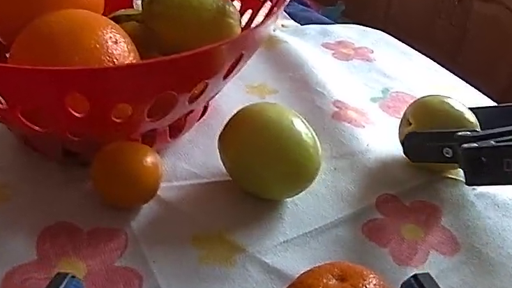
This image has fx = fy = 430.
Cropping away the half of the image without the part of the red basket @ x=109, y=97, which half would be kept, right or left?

left

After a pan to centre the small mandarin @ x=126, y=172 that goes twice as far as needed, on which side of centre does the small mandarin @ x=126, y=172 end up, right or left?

right

